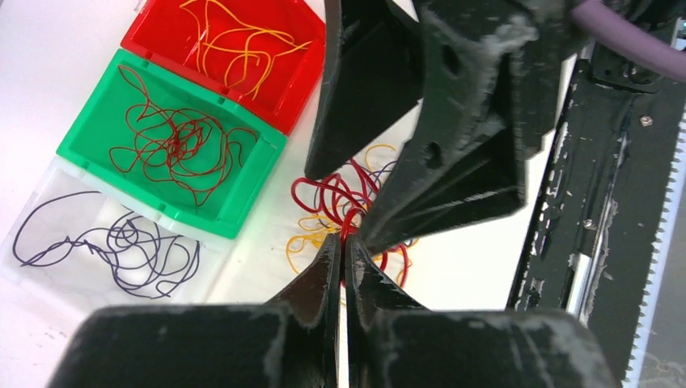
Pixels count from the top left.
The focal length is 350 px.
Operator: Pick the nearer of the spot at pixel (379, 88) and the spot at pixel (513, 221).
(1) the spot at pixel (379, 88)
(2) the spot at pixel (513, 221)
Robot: (1) the spot at pixel (379, 88)
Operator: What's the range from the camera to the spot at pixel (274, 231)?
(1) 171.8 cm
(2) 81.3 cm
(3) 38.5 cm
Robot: (3) 38.5 cm
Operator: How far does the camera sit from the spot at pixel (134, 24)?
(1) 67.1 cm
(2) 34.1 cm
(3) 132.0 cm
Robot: (2) 34.1 cm
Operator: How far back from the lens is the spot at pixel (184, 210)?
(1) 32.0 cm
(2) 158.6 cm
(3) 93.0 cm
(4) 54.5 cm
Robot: (1) 32.0 cm
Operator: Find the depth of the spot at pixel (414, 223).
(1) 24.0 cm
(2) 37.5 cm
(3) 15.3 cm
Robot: (3) 15.3 cm
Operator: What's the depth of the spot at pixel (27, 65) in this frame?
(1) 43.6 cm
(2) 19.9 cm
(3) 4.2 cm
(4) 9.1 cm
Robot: (1) 43.6 cm
